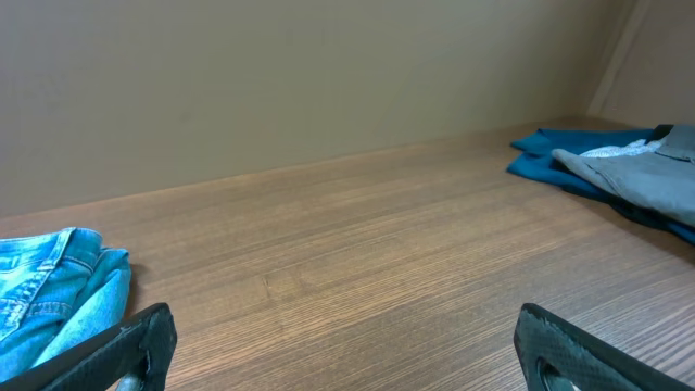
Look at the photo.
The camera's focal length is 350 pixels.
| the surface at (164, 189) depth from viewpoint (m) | 0.567 |
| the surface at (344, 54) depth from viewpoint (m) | 0.599 |
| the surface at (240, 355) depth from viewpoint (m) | 0.293 |
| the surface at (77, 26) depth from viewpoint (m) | 0.440 |
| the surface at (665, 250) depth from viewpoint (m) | 0.417 |
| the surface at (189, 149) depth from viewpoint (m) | 0.563 |
